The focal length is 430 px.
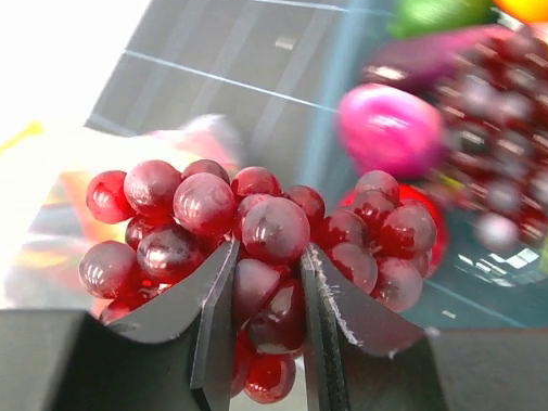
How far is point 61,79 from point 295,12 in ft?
1.227

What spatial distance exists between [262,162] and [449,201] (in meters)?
0.204

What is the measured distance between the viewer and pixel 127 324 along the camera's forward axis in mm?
75

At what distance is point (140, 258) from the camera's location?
14.2 centimetres

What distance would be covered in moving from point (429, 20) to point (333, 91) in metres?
0.091

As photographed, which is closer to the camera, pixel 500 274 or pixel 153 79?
pixel 500 274

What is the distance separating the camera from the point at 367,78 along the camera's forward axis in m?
0.321

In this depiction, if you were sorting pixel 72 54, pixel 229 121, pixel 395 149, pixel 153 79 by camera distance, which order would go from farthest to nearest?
1. pixel 72 54
2. pixel 153 79
3. pixel 229 121
4. pixel 395 149

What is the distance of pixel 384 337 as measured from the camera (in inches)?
1.56

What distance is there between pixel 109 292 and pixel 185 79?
44.0cm

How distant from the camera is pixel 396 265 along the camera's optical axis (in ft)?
0.494

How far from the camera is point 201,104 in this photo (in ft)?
1.671

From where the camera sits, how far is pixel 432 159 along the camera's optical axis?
0.903 feet

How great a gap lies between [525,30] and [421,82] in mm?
71

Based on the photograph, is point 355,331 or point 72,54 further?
point 72,54

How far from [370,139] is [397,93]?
35mm

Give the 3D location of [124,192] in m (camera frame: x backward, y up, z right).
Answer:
(-0.149, 0.005, -0.053)

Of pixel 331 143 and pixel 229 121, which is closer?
pixel 331 143

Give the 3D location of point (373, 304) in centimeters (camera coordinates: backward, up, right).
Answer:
(-8.9, -2.1, 2.1)

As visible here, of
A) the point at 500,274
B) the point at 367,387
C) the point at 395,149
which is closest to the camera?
the point at 367,387

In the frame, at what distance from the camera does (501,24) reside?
320mm

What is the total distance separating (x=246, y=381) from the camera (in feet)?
0.448

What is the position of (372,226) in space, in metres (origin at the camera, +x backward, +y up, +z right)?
(-0.160, -0.008, 0.037)
